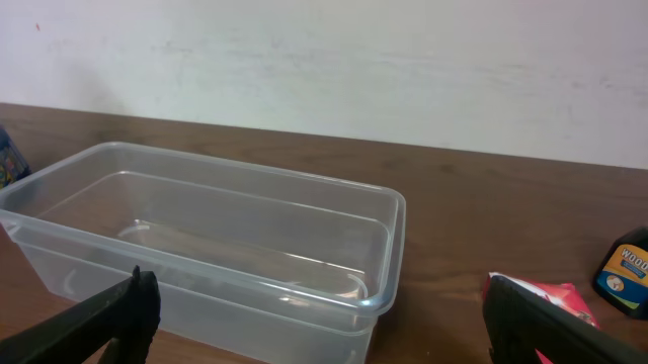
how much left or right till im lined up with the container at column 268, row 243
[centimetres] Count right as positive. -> -5.7
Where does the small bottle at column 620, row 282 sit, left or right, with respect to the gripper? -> right
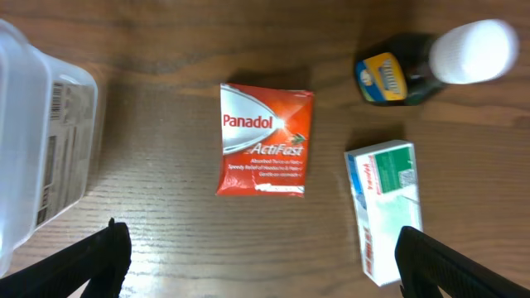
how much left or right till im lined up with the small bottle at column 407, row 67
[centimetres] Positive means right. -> 9.1
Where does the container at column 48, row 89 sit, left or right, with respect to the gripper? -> left
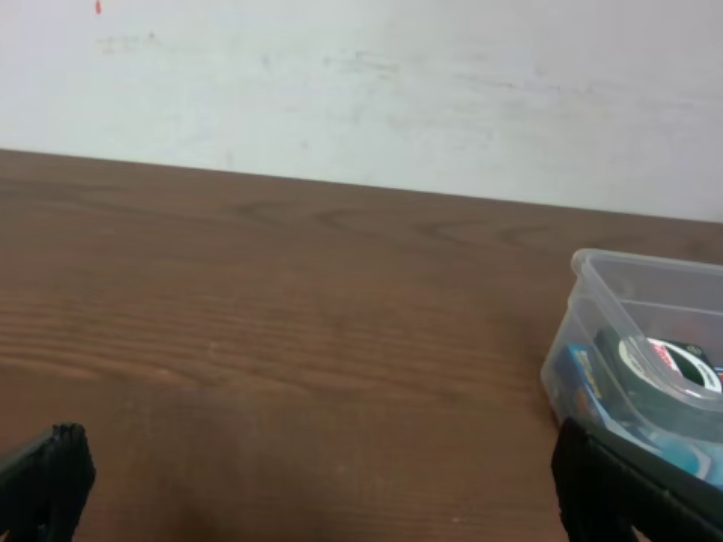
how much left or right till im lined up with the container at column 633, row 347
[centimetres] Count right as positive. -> 16.0
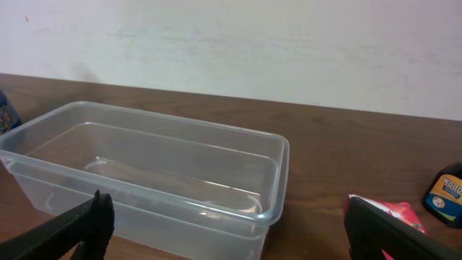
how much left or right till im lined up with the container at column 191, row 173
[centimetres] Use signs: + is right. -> -5.7
